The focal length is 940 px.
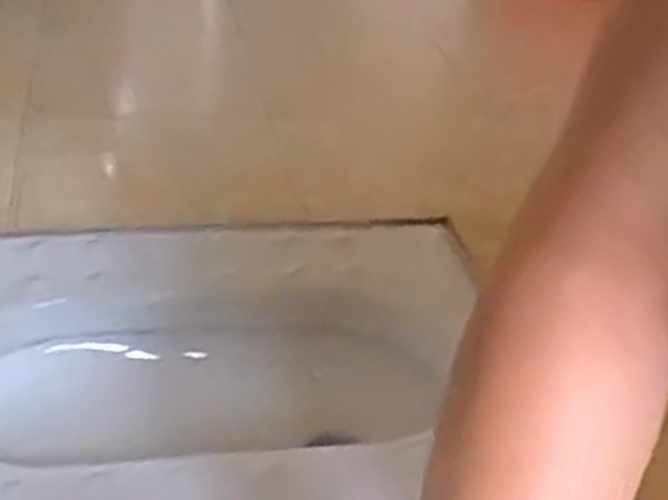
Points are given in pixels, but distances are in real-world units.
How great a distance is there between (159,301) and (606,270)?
2.095ft

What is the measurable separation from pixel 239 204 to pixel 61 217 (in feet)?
1.033

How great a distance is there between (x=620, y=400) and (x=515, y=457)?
0.043 m

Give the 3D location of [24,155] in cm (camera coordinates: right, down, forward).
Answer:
(-38.3, -11.7, 115.2)

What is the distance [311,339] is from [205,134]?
507 millimetres

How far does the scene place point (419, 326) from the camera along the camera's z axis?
89.9cm

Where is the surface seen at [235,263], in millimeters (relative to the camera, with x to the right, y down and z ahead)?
(-96, 13, 912)

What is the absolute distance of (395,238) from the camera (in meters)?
0.956

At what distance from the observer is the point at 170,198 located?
1331mm

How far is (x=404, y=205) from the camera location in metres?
2.078

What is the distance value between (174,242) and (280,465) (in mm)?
314

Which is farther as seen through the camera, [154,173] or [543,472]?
[154,173]

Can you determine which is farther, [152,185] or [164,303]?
[152,185]

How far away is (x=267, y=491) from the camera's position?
0.662 m

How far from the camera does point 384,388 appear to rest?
893 mm

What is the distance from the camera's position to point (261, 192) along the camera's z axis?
1442 mm

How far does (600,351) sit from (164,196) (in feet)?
3.521

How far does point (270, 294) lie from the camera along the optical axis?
0.911 m

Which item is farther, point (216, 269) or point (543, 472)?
point (216, 269)

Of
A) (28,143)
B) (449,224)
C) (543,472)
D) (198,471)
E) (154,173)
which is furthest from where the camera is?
(154,173)

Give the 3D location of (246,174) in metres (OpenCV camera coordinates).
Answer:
(-0.130, -0.112, 1.397)

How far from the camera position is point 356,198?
6.593ft

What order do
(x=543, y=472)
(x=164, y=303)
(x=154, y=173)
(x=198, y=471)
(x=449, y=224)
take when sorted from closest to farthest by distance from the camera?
1. (x=543, y=472)
2. (x=198, y=471)
3. (x=164, y=303)
4. (x=449, y=224)
5. (x=154, y=173)
